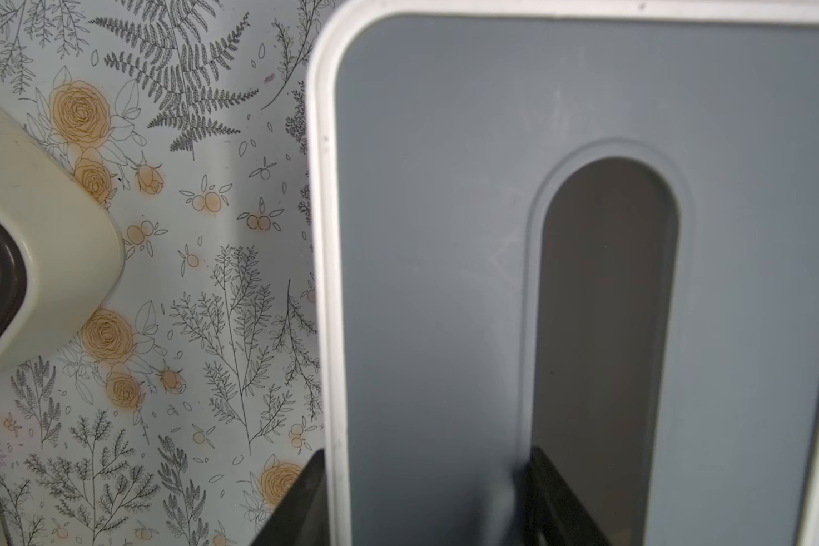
how much further forward from fingertips to the top grey-lidded box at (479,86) 1.4 cm
What horizontal-and-vertical displacement aligns the gripper with the top grey-lidded box? right: 1.1 cm, up: 8.2 cm
